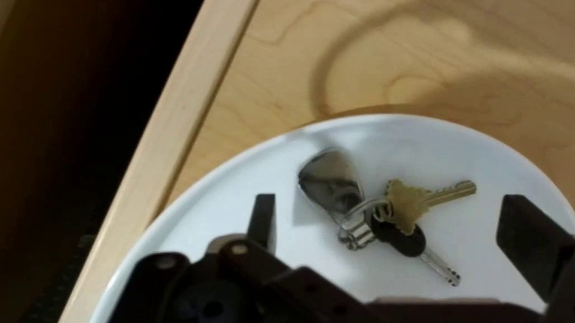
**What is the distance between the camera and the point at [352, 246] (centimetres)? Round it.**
19 centimetres.

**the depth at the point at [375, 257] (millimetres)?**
196 millimetres.

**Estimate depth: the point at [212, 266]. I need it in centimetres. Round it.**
12 centimetres.

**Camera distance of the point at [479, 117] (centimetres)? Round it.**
20 centimetres.

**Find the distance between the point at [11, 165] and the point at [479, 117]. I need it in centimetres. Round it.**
26 centimetres.

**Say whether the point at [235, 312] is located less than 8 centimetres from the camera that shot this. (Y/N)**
N.

